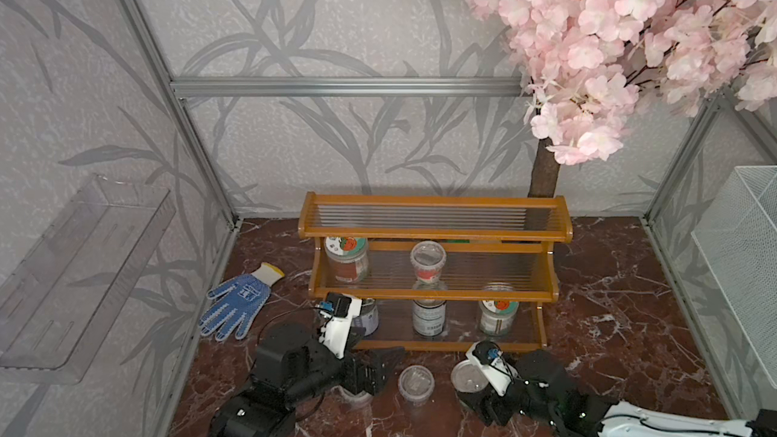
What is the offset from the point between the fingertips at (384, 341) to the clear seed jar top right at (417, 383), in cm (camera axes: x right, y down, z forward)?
5.3, 10.5, 12.0
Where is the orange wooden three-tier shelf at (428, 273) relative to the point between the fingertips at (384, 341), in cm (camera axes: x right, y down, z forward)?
7.6, -11.0, 12.8
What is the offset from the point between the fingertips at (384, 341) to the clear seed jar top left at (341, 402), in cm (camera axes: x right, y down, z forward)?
-10.0, 15.4, 15.4
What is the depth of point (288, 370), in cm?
57.1
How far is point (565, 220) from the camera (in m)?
0.801
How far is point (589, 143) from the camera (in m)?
0.451
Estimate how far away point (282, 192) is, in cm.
121.3
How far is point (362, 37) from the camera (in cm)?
90.9
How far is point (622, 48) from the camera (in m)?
0.595
